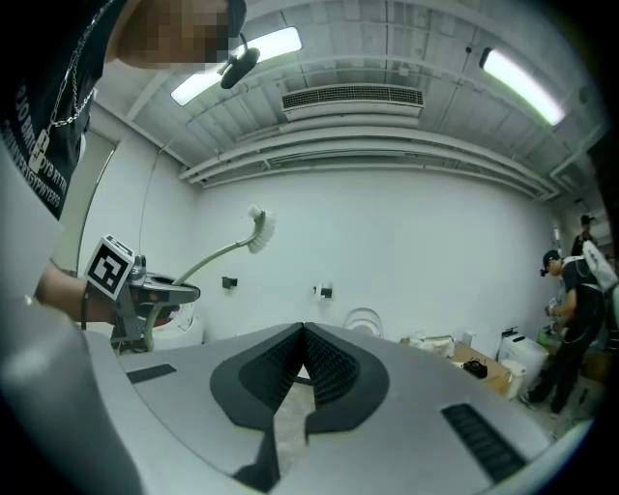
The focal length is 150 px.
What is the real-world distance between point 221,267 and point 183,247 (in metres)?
0.842

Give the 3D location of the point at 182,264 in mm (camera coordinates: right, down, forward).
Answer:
(-1880, 228, 1791)

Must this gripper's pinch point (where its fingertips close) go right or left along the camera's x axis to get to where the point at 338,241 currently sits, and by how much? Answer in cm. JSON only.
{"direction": "right", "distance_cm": 29.5}

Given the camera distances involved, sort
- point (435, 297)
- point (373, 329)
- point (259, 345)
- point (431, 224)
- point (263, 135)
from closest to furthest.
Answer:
point (259, 345) < point (373, 329) < point (435, 297) < point (431, 224) < point (263, 135)

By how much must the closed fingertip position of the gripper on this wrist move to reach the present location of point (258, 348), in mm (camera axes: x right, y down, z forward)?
(-20, 1, -37)

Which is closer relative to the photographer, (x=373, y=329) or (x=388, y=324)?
(x=373, y=329)

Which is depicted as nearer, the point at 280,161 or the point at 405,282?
the point at 405,282

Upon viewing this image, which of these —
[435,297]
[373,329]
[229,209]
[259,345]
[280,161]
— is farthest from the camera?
[229,209]

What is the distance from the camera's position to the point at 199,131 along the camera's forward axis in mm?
1308

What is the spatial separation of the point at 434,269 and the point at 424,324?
0.534 metres

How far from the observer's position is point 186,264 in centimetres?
186.7

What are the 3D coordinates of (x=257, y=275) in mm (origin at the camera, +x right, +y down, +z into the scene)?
(-564, 288, 1565)

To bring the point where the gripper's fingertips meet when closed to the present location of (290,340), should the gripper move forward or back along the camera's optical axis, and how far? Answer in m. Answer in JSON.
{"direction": "back", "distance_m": 0.018}

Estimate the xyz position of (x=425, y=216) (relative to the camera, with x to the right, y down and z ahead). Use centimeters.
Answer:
(119.8, -34.1, 127.1)

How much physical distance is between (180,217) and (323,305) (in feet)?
7.732

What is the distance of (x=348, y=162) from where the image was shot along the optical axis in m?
1.512

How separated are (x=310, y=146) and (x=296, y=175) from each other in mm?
443

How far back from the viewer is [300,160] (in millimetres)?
1662

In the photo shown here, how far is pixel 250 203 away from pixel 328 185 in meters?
1.015

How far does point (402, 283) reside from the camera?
121.5 centimetres

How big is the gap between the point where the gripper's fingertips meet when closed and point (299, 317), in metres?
1.417

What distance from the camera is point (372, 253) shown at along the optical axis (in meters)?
1.335

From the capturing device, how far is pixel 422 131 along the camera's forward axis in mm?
930

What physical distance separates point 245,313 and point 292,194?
147.2cm

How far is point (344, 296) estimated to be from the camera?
1.322m

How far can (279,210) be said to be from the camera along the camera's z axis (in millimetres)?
1662

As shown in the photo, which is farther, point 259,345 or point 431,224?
point 431,224
